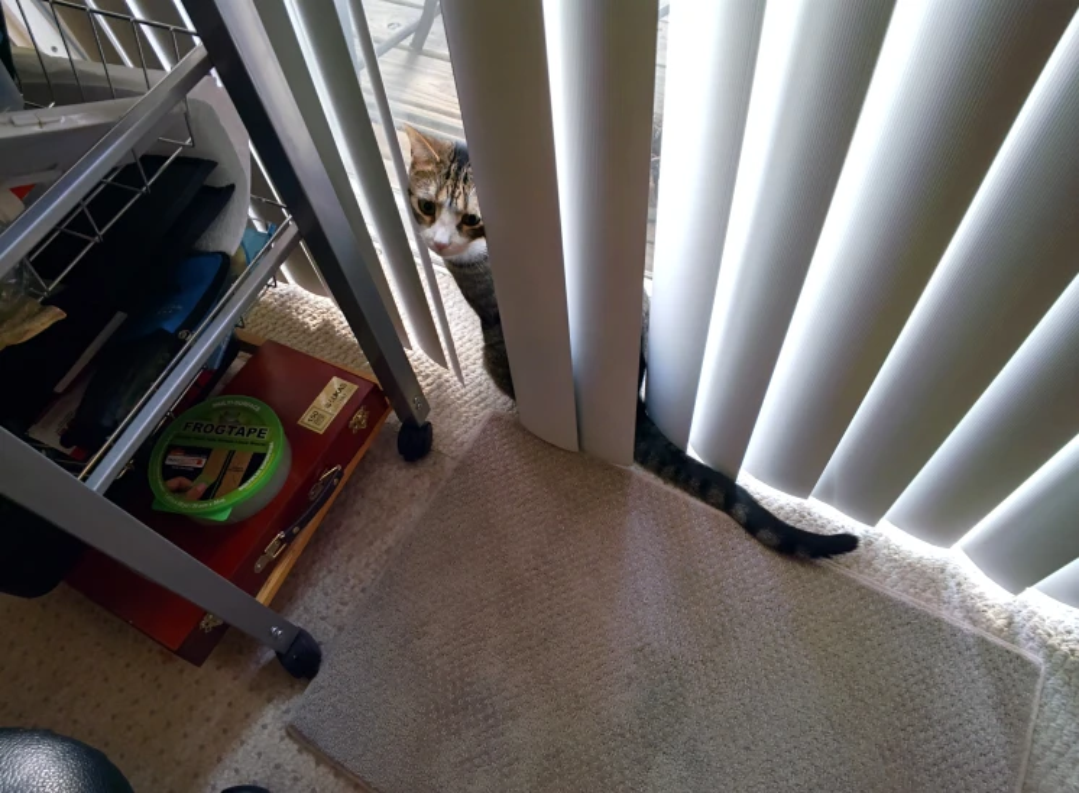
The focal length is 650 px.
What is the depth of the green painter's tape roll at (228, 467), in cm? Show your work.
Opposite edges: (149, 459), (292, 459)
Actual span ≈ 18.5 cm
Span in the image = 292 − 149 = 143 px
Distance = focal length × actual span / span in the image = 650 × 18.5 / 143 = 84.1 cm
